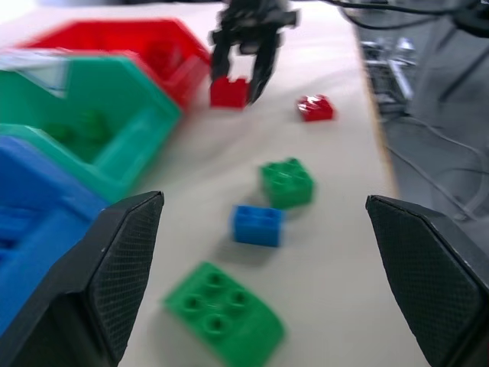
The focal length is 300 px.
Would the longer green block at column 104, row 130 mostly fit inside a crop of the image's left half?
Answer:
Yes
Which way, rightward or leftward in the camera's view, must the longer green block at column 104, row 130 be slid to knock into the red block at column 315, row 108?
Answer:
Rightward
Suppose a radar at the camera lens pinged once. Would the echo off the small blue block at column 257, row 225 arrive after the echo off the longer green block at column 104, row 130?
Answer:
No
